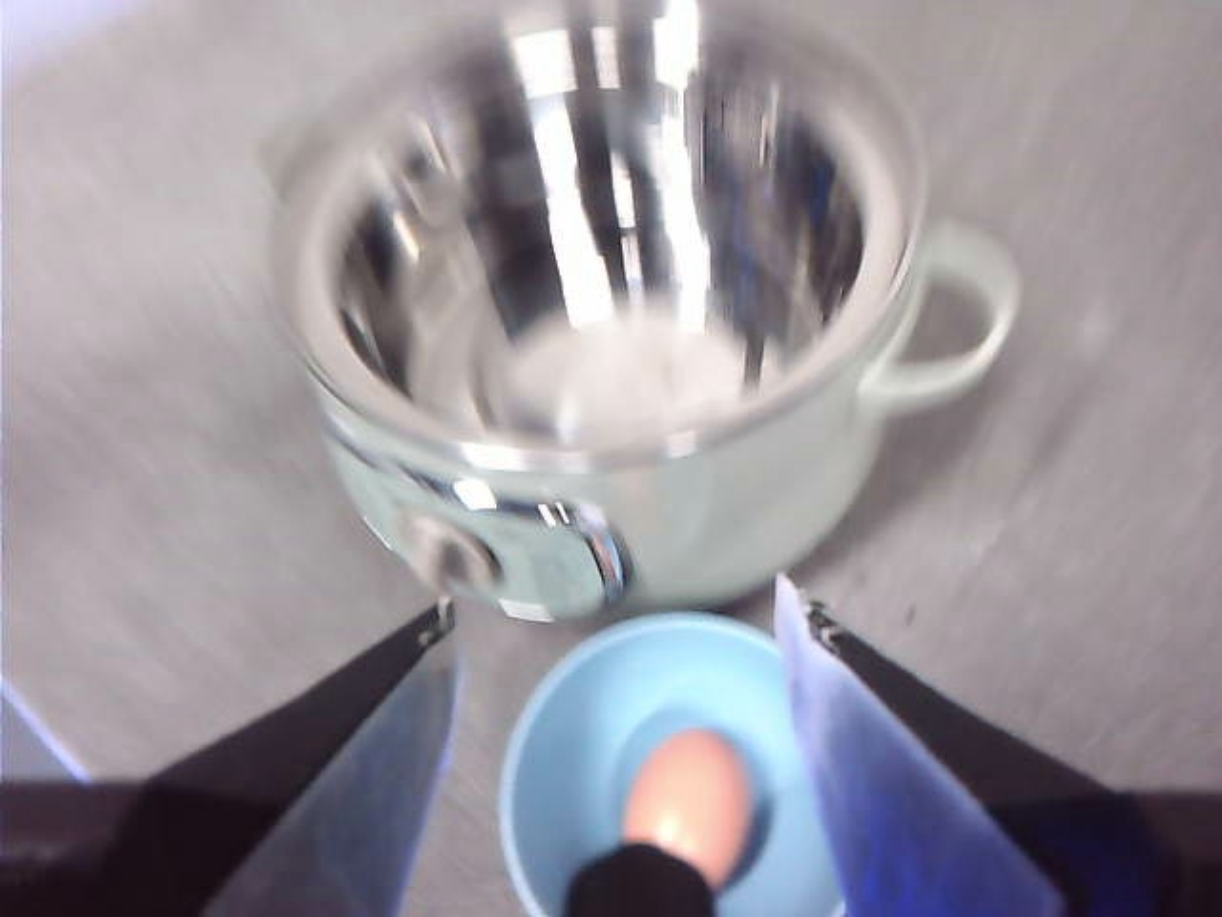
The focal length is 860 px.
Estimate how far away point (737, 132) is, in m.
0.362
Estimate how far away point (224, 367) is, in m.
0.483
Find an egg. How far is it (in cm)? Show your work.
Position in the image: (690, 797)
Endpoints: (669, 853), (728, 741)
Span in pixels = √((728 − 669)² + (853 − 741)²) = 127 px
Real span ≈ 4.4 cm
Distance = focal length × real span / span in pixels = 860 × 4.4 / 127 = 29.8 cm
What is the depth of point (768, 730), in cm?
32.5
